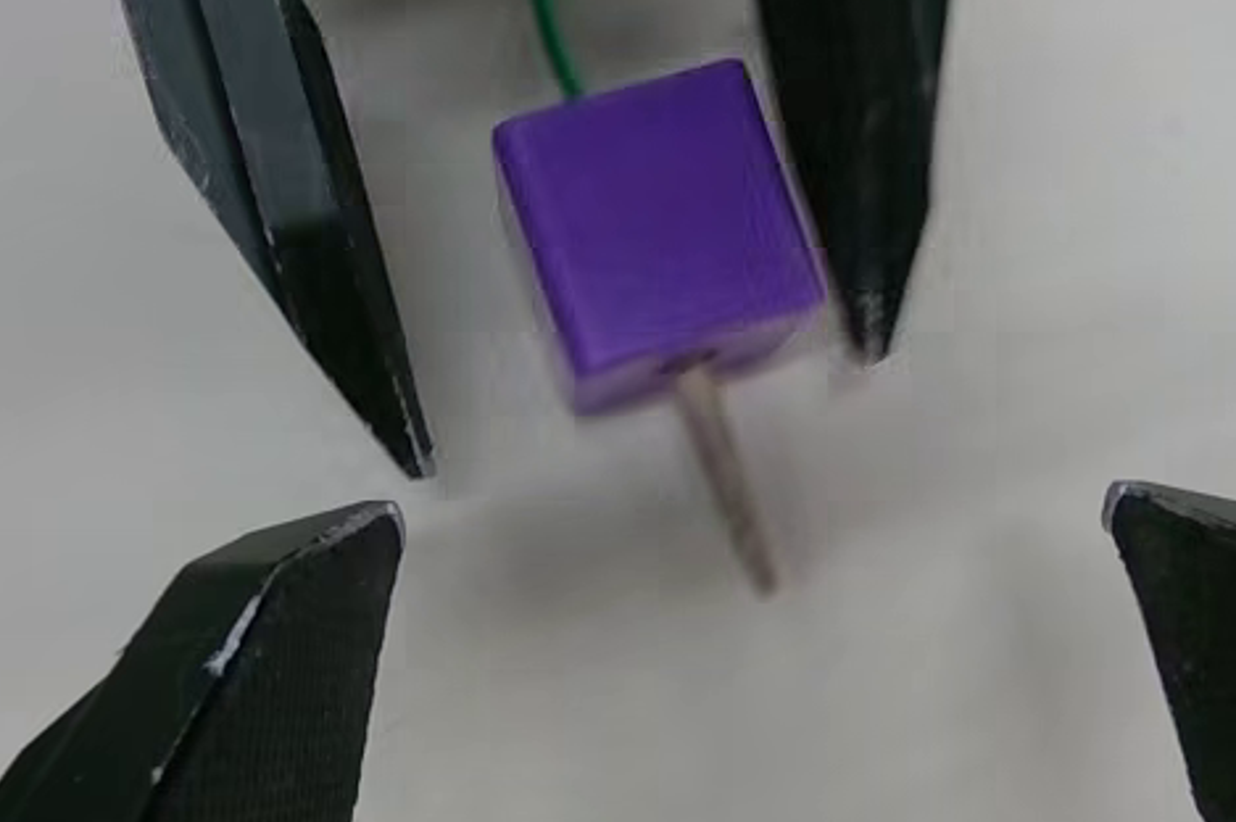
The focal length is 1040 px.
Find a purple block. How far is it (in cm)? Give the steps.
Position in the image: (660, 227)
Endpoints: (619, 92), (700, 357)
Size in pixels = √((700 − 619)² + (357 − 92)²) = 277 px
Physical size ≈ 3.1 cm
Distance = focal length × physical size ÷ size in pixels = 1040 × 3.1 ÷ 277 = 11.6 cm
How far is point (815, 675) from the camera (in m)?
0.133
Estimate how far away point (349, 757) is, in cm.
8.9
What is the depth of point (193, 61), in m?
0.100
